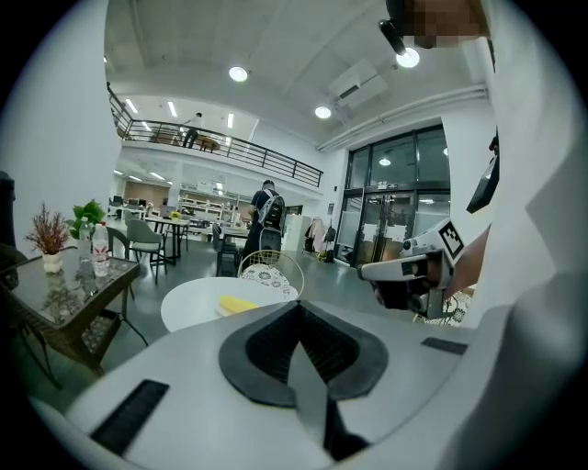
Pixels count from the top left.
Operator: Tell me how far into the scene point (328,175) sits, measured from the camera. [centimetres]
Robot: Close to 565.7 centimetres.
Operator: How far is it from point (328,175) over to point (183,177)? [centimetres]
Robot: I'd say 562.7 centimetres.
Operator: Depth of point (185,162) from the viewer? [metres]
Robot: Maybe 3.333 metres.
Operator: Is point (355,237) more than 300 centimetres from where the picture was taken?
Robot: yes
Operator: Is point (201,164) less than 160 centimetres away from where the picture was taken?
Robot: no
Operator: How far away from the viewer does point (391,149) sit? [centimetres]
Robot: The depth is 368.0 centimetres.
